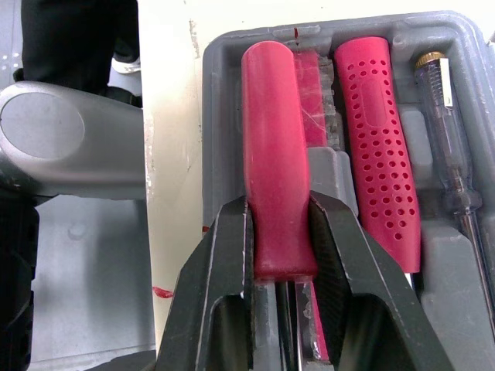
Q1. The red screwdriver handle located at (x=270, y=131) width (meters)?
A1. 0.020 m.

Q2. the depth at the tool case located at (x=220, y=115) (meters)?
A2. 0.133 m.

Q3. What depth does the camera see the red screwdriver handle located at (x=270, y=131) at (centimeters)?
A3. 9.5 cm.

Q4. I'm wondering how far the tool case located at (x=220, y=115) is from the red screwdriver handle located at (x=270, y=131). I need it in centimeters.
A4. 4.4 cm.

